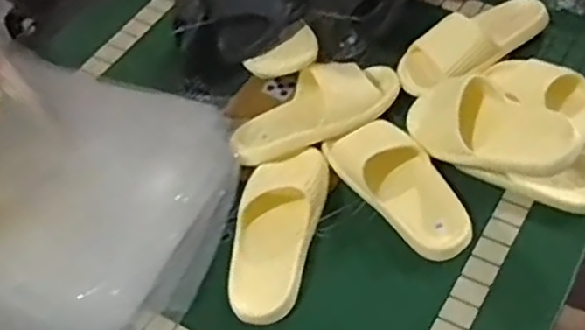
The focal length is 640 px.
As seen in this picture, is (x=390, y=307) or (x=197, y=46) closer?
(x=390, y=307)

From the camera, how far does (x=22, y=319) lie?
771 mm

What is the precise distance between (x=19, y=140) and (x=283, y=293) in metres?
0.365

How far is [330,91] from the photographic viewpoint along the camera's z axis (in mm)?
870

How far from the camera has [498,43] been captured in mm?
936

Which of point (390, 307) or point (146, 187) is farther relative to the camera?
point (146, 187)

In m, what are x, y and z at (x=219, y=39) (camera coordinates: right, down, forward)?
(-0.092, -0.169, 0.940)

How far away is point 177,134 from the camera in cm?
84.8

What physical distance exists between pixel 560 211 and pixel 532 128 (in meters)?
0.127

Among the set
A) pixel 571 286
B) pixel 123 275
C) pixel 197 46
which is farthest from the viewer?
pixel 197 46

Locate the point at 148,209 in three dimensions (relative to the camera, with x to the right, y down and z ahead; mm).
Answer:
(-164, 56, 811)

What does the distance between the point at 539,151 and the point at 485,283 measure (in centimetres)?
16.6

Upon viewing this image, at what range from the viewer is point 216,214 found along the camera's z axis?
827 millimetres

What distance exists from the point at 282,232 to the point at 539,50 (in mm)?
491

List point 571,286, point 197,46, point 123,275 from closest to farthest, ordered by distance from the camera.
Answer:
point 571,286 → point 123,275 → point 197,46

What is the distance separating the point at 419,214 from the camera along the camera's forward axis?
776mm

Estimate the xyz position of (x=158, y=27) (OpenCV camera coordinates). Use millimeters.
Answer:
(-201, -214, 1108)

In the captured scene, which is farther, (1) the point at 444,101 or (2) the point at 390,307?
(1) the point at 444,101

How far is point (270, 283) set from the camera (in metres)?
0.771

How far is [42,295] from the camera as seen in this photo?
0.779 m

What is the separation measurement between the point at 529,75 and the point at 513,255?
272 mm

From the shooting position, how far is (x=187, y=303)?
77.9 cm

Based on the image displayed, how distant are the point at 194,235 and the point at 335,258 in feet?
0.563
